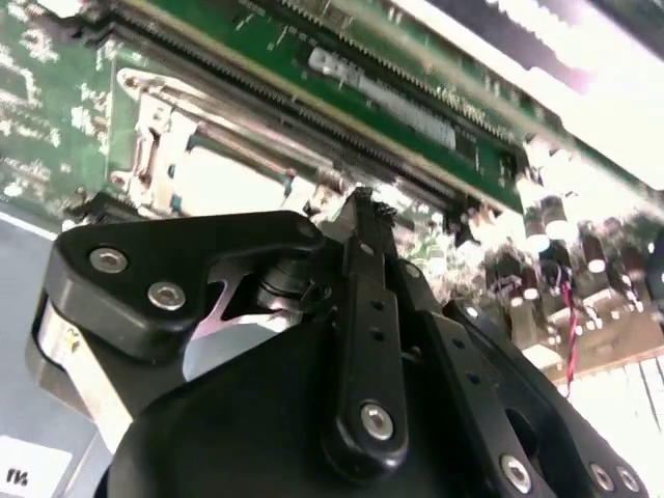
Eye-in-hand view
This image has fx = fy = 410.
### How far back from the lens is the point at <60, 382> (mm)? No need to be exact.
80

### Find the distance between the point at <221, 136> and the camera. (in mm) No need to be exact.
151

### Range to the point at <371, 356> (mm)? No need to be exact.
75

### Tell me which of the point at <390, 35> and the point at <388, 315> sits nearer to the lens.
point at <390, 35>

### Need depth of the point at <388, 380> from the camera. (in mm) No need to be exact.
72

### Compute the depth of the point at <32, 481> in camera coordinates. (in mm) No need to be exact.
169

